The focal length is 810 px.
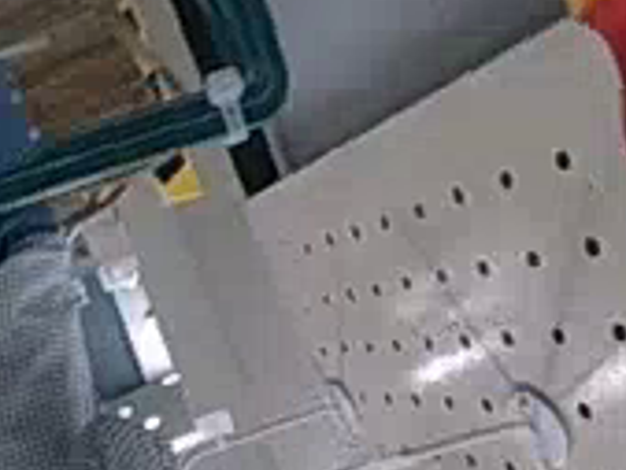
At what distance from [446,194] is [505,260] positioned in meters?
0.04

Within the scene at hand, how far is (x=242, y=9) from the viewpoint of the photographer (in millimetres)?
201

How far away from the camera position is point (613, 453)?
27.4 centimetres

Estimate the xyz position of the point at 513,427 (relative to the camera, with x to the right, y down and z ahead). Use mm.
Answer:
(76, 74, 301)

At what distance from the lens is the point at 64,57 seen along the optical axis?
1.96m

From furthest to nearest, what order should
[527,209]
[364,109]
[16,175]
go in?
[364,109] > [527,209] > [16,175]

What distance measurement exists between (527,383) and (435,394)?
0.07 metres

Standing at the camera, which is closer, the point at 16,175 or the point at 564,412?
the point at 16,175

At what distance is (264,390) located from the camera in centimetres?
235.4

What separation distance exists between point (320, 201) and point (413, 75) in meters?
0.08

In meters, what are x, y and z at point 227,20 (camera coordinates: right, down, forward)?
(-0.021, -0.052, 0.202)

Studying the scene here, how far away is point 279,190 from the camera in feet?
1.47

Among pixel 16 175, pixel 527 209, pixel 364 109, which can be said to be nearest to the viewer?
pixel 16 175

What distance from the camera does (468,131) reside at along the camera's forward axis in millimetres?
292

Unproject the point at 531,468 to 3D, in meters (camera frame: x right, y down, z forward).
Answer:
(0.089, 0.095, 0.319)

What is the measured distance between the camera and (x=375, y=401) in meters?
0.42

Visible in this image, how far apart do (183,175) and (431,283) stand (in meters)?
1.98

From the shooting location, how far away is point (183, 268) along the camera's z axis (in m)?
2.52

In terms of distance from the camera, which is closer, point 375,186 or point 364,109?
point 375,186

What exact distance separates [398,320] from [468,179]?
0.10 m

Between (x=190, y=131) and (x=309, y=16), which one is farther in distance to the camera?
(x=309, y=16)

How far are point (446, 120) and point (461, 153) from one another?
14 millimetres

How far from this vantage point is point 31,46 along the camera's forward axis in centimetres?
193.9
